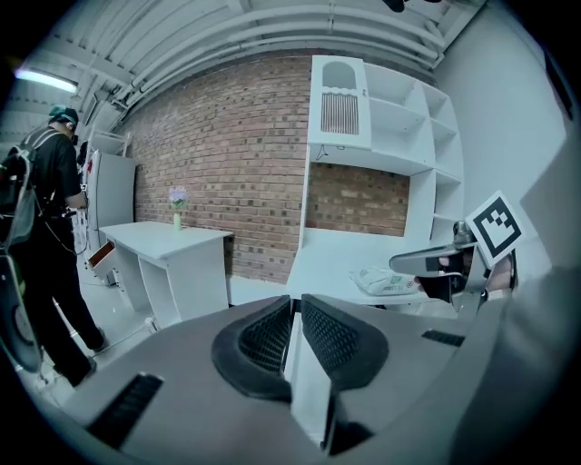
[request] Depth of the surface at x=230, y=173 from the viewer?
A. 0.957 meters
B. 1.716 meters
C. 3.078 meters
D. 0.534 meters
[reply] A
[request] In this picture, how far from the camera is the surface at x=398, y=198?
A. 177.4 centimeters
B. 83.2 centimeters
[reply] B
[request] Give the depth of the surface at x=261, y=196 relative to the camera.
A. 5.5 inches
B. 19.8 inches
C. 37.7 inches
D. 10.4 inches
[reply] C
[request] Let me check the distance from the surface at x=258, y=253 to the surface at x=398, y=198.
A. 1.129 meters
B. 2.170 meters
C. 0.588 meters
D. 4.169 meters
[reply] A
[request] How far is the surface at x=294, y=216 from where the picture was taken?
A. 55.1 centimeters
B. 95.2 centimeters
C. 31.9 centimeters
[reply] B
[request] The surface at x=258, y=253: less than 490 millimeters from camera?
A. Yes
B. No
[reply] B
